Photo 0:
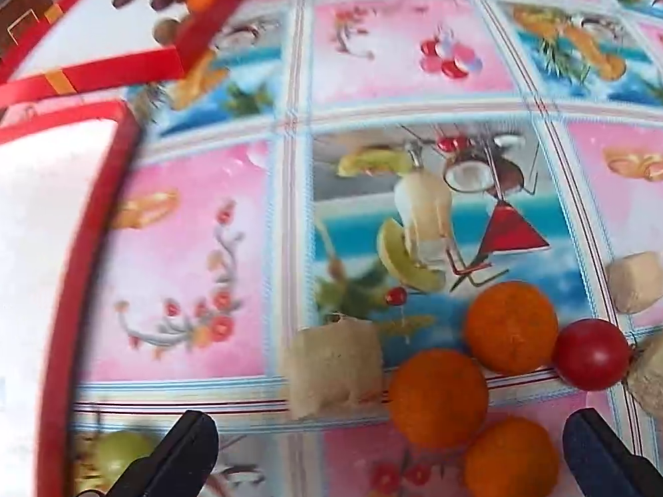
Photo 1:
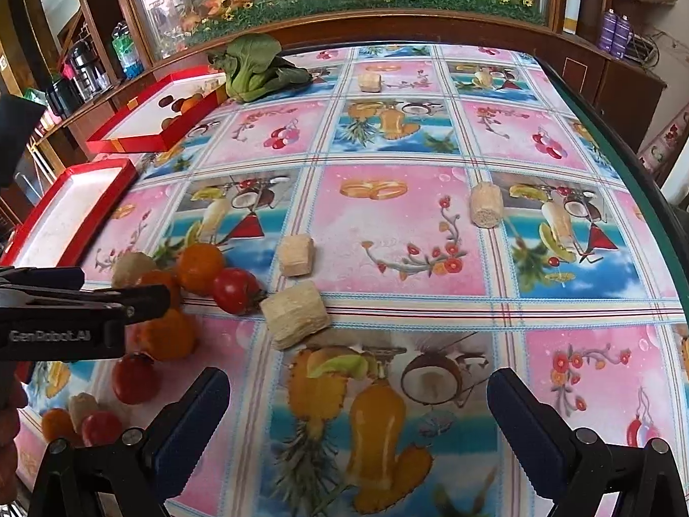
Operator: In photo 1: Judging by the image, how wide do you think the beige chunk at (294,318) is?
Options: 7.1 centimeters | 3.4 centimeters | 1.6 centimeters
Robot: 3.4 centimeters
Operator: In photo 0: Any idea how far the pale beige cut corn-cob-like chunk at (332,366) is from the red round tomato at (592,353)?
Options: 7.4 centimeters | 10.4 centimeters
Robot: 10.4 centimeters
